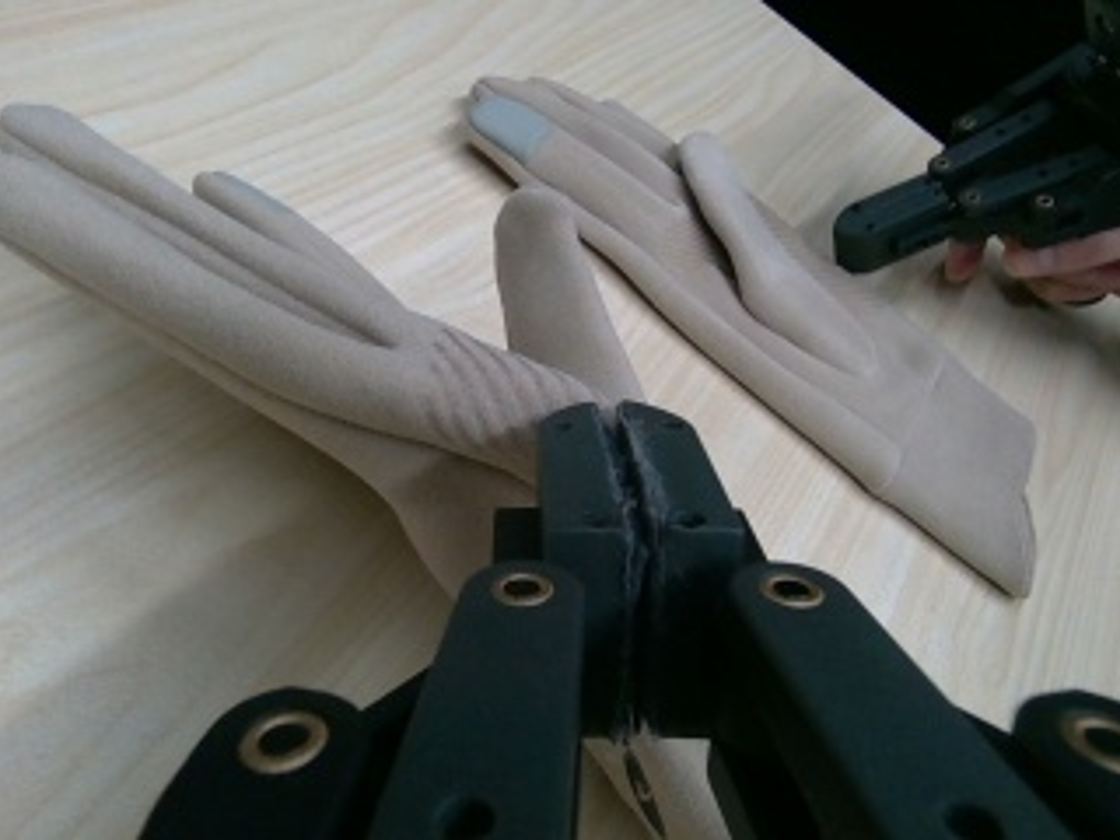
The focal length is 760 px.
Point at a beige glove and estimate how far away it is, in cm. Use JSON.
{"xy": [785, 323], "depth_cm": 25.4}
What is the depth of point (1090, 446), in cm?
31.0
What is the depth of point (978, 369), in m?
0.309
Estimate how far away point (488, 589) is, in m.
0.072
